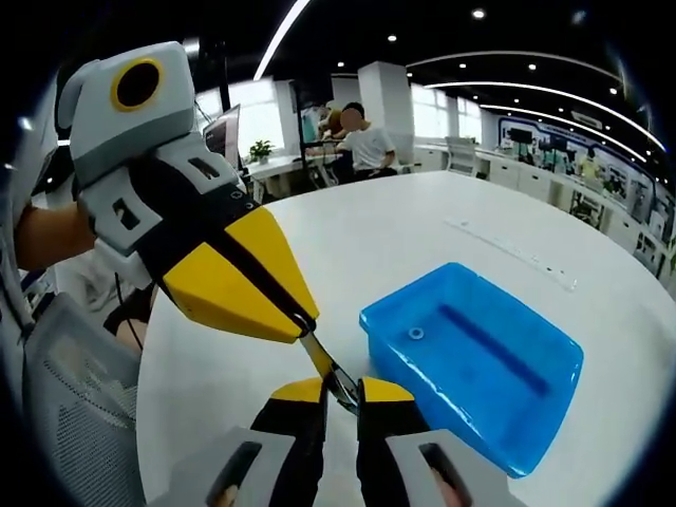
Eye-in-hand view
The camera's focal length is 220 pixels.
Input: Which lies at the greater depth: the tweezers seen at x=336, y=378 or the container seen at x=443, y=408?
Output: container
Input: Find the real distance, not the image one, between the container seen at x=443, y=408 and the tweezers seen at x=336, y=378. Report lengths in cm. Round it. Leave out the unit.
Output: 8
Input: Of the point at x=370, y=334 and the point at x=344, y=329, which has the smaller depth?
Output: point at x=370, y=334
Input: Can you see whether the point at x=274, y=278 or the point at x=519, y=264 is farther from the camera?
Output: point at x=519, y=264
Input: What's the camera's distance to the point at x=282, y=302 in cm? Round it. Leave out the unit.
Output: 7
